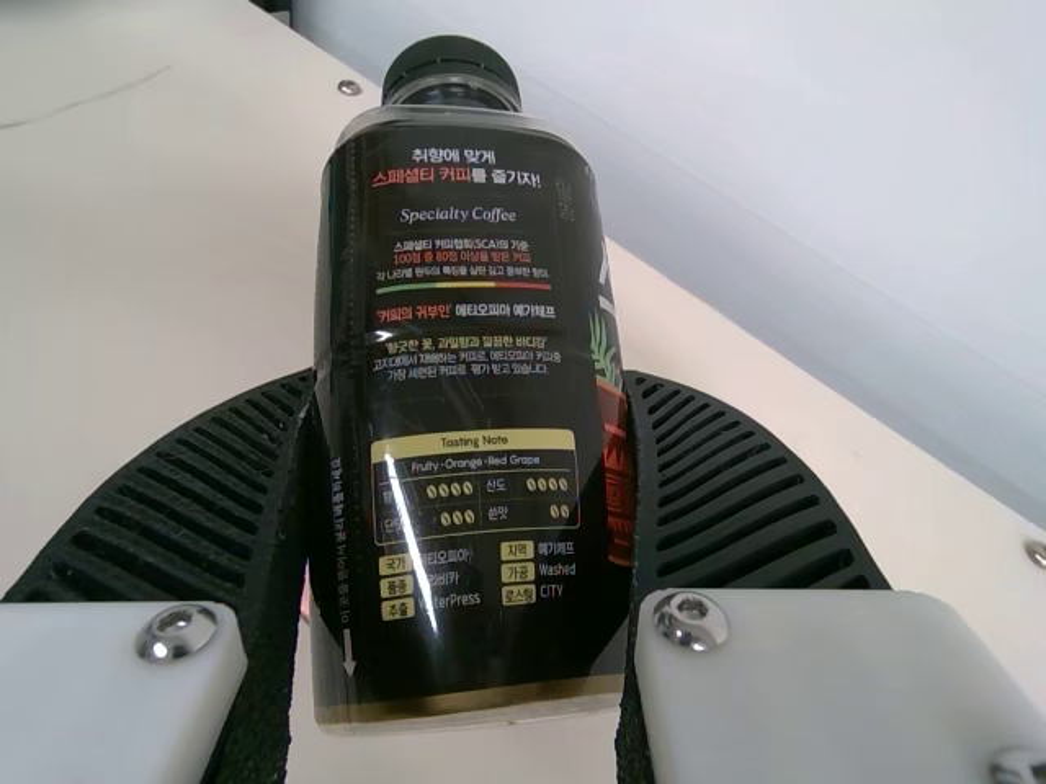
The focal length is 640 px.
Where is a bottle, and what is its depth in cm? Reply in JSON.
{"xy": [469, 551], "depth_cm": 9.0}
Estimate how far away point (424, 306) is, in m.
0.101
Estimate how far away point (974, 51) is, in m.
0.270
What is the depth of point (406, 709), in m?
0.086
